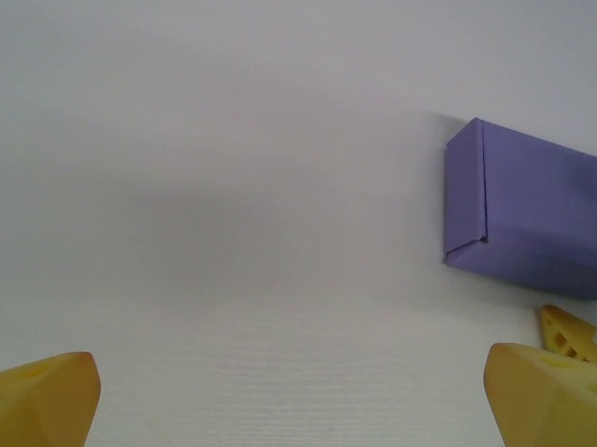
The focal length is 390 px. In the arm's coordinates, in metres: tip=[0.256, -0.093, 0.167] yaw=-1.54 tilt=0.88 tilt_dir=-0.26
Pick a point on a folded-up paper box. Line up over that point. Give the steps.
Folded-up paper box: at (528, 211)
Spot straight below the gripper: (202, 374)
Error right in the image ≈ 0.202 m
Error up in the image ≈ 0.103 m
Image right, in the arm's axes = (cos(yaw), sin(yaw)) = (cos(-1.54), sin(-1.54)) = (0.031, -1.000)
Image up, in the arm's axes = (-sin(yaw), cos(yaw)) = (1.000, 0.031)
Move = error right × image right + error up × image up = 0.202 × (0.031, -1.000) + 0.103 × (1.000, 0.031) = (0.109, -0.199) m
Goal = tip + move = (0.256, -0.093) + (0.109, -0.199) = (0.365, -0.292) m
Distance to move = √(0.109² + (-0.199)²) = 0.227 m
Lined up before the move (within 0.02 m)? 0.227 ≥ 0.02, so no
